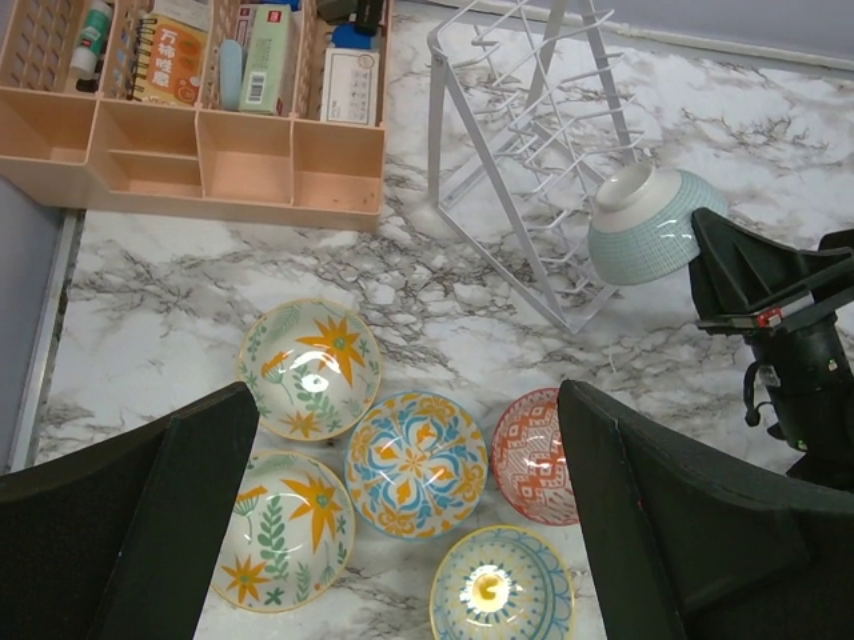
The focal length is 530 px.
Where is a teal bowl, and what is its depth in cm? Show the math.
Location: (650, 220)
Edges: (645, 281), (668, 169)
Apparent size = sqrt((668 - 645)^2 + (281 - 169)^2) = 114 px
True size ≈ 8.8 cm
Depth = focal length * true size / apparent size = 530 * 8.8 / 114 = 40.9 cm
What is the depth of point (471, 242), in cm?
54.2
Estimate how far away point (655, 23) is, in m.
0.65
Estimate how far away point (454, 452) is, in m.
0.48
